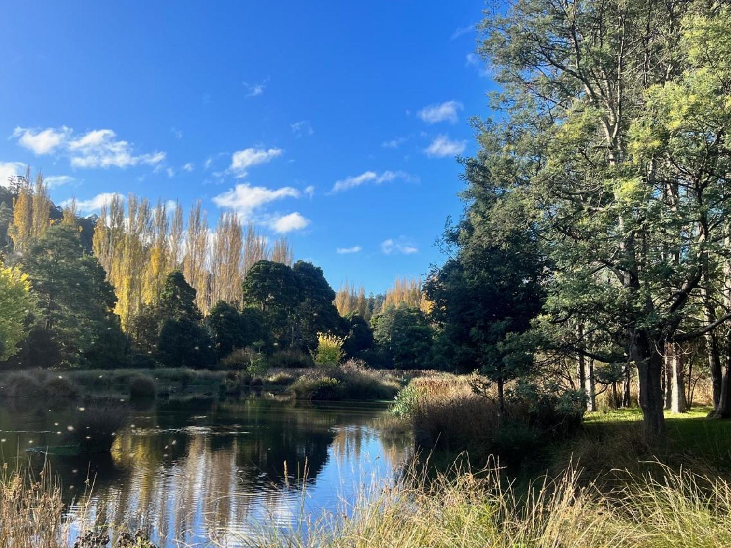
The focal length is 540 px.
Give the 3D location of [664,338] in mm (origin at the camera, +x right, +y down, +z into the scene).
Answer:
(5114, 1114, 8915)

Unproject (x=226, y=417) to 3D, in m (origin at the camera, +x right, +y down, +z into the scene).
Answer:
(-5.22, 5.47, 20.64)

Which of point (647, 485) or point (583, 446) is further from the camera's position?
point (583, 446)

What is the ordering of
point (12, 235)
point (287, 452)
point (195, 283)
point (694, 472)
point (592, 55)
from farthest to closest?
point (195, 283)
point (12, 235)
point (287, 452)
point (592, 55)
point (694, 472)

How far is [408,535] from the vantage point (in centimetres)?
252

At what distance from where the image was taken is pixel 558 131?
37.1ft

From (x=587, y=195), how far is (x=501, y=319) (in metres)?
3.80

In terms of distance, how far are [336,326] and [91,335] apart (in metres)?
19.6

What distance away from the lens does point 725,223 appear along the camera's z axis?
321 inches

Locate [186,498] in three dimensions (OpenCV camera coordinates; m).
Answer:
(-2.87, 3.62, 8.71)

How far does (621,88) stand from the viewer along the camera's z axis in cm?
1204

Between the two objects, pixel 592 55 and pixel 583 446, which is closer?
pixel 583 446

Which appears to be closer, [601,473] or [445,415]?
[601,473]

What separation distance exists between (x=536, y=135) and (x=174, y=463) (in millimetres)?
10795

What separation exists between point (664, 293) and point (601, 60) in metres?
5.42

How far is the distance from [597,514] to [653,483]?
10.9ft

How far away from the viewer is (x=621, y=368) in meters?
11.6

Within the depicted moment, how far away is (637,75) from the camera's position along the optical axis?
12520mm

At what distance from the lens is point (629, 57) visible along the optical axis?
1293 centimetres

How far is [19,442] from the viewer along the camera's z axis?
1287 centimetres

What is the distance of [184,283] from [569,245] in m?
32.9

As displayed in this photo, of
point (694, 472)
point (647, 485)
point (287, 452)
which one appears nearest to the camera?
point (647, 485)

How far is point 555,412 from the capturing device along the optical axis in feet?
40.6
